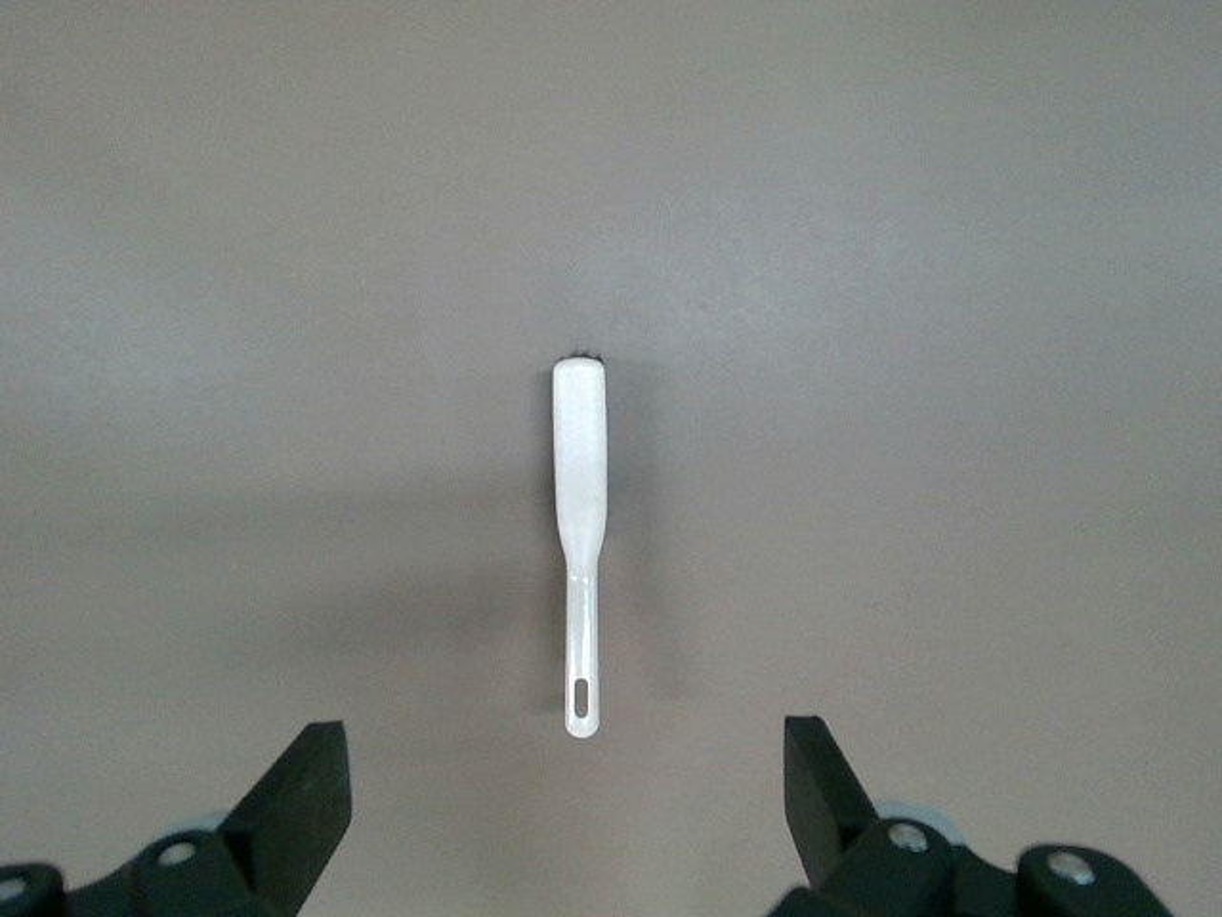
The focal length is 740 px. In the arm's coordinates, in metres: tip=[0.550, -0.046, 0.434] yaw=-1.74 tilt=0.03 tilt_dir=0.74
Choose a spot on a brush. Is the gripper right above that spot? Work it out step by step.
Brush: at (579, 537)
Going straight down, the gripper lands at: (607, 488)
Offset right in the picture ≈ -0.020 m
Offset up in the picture ≈ -0.035 m
Picture right, in the arm's axes = (cos(yaw), sin(yaw)) = (cos(-1.74), sin(-1.74)) = (-0.168, -0.986)
Picture up, in the arm's axes = (-sin(yaw), cos(yaw)) = (0.986, -0.168)
Move = offset right × picture right + offset up × picture up = -0.020 × (-0.168, -0.986) + (-0.035) × (0.986, -0.168) = (-0.031, 0.026) m
Target = tip + move = (0.550, -0.046) + (-0.031, 0.026) = (0.519, -0.020) m
Length of the move = √((-0.031)² + 0.026²) = 0.040 m
Lined up (within 0.02 m)? 0.040 ≥ 0.02, so no
